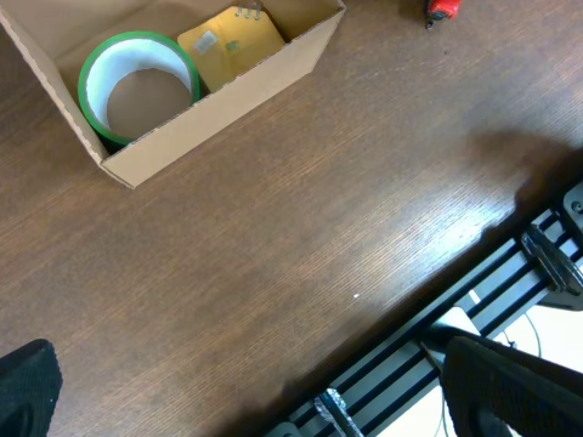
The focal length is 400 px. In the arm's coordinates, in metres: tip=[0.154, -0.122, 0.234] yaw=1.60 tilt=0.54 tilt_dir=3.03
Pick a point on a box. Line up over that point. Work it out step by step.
Box: pixel (56, 29)
Going straight down, the gripper lands at: (231, 279)
Error right in the image ≈ -0.148 m
Error up in the image ≈ 0.207 m
Image right, in the arm's axes = (cos(yaw), sin(yaw)) = (cos(1.60), sin(1.60)) = (-0.029, 1.000)
Image up, in the arm's axes = (-sin(yaw), cos(yaw)) = (-1.000, -0.029)
Move = error right × image right + error up × image up = -0.148 × (-0.029, 1.000) + 0.207 × (-1.000, -0.029) = (-0.203, -0.154) m
Target = tip + move = (0.154, -0.122) + (-0.203, -0.154) = (-0.049, -0.276) m
Distance to move = √((-0.203)² + (-0.154)²) = 0.255 m
Lined up already (within 0.02 m)? 0.255 ≥ 0.02, so no
